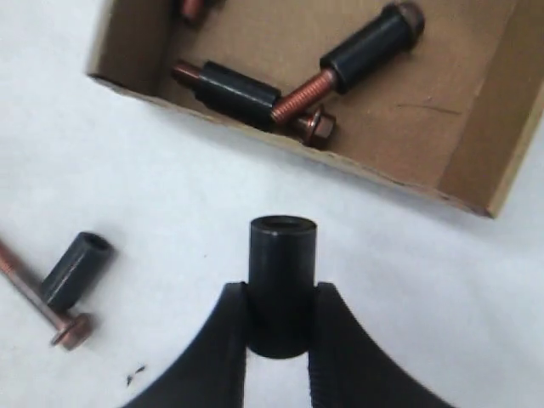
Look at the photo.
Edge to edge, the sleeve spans 1.8 cm.
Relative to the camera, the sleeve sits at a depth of 10.6 cm.
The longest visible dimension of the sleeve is 3.7 cm.
